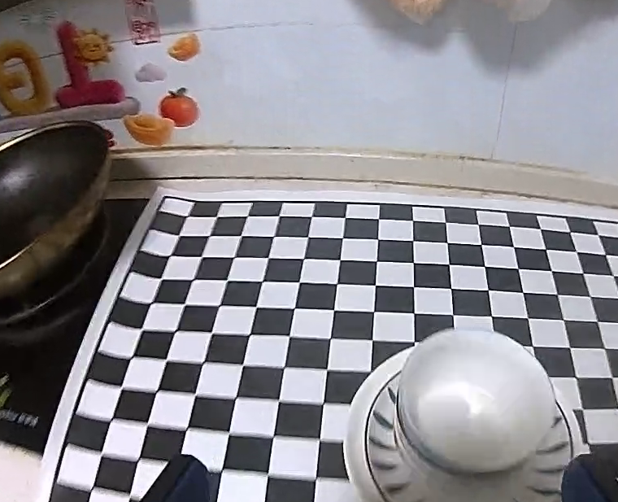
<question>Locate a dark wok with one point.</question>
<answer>x=5, y=207</answer>
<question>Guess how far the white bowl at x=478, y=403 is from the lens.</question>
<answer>About 34.9 centimetres.</answer>
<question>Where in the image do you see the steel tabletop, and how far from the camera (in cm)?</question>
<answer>I can't find the steel tabletop in this picture.</answer>
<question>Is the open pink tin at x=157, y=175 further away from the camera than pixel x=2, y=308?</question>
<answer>I don't see an open pink tin.</answer>
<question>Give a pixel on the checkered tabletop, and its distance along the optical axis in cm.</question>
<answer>x=298, y=297, 56.1 centimetres</answer>
